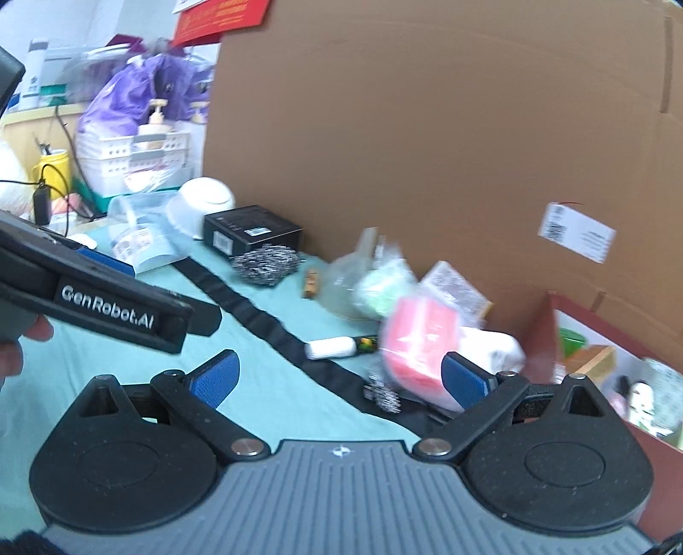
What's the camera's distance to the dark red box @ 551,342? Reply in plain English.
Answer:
I'd estimate 212 mm.
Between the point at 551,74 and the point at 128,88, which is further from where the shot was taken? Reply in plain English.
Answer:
The more distant is the point at 128,88.
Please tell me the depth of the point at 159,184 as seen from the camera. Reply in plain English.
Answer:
About 482 mm.
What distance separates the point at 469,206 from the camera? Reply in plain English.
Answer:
I'd say 322 mm.
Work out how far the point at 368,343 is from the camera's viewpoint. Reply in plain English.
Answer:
Around 301 mm.
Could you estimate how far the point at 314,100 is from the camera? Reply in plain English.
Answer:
Approximately 375 mm.
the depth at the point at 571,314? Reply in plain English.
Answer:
Its depth is about 287 mm.
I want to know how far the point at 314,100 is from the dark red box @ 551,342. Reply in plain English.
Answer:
The distance is about 390 mm.
